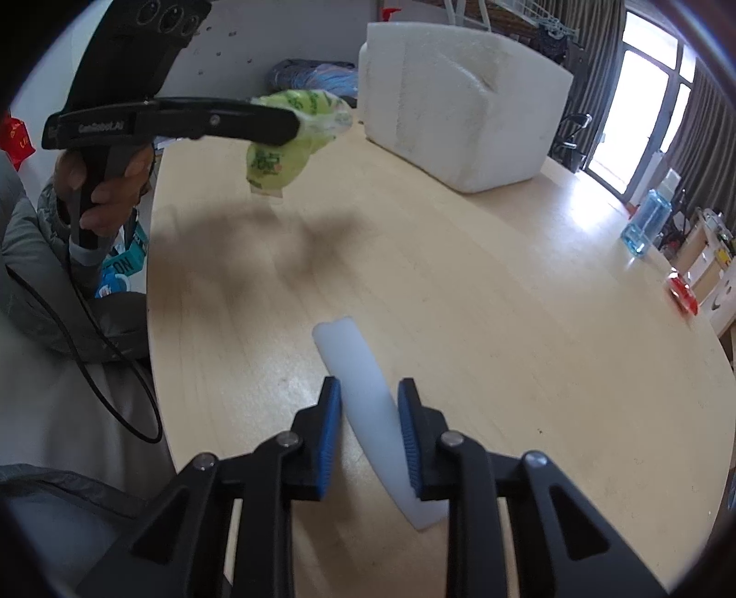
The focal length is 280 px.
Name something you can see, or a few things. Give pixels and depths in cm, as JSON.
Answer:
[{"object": "table", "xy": [506, 276], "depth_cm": 18.0}, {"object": "white foam strip", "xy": [364, 391], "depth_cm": 12.9}]

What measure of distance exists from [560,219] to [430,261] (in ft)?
0.605

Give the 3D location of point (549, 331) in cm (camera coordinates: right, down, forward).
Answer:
(11.7, 1.2, 15.6)

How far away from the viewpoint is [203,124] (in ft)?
0.279

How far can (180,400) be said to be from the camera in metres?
0.120

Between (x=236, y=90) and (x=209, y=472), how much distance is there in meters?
2.333

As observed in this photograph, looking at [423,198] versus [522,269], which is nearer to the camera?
[522,269]

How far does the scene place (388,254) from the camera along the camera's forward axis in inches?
7.27

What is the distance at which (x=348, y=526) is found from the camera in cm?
9.4

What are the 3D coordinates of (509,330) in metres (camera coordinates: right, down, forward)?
(0.085, 0.010, 0.155)

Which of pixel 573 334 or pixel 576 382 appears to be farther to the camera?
pixel 573 334

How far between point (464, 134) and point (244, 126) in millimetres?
180

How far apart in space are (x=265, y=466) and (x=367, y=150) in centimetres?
32.2

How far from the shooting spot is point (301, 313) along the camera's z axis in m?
0.155

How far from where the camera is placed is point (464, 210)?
22.3 cm

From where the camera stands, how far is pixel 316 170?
0.830 feet

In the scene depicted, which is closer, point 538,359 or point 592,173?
point 538,359

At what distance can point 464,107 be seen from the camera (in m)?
0.176
